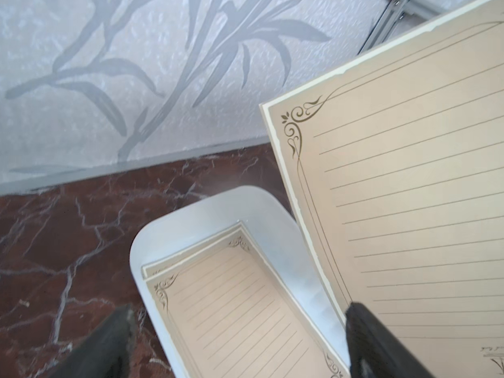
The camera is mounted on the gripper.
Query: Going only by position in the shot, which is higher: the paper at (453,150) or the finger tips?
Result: The paper at (453,150).
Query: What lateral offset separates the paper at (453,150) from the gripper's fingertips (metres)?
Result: 0.15 m right.
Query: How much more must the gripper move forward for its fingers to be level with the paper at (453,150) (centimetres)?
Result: 11 cm.
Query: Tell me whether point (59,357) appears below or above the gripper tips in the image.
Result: Below.
